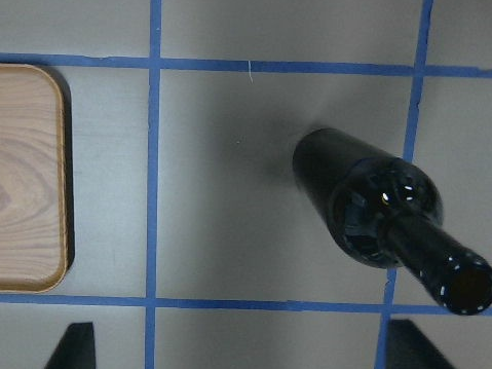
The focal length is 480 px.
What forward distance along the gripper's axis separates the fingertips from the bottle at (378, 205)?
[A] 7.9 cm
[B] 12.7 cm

[B] 12.7 cm

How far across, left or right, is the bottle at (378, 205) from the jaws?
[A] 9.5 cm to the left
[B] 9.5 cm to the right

[B] 9.5 cm to the right

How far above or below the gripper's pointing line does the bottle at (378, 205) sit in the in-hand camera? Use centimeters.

1.8 cm up.

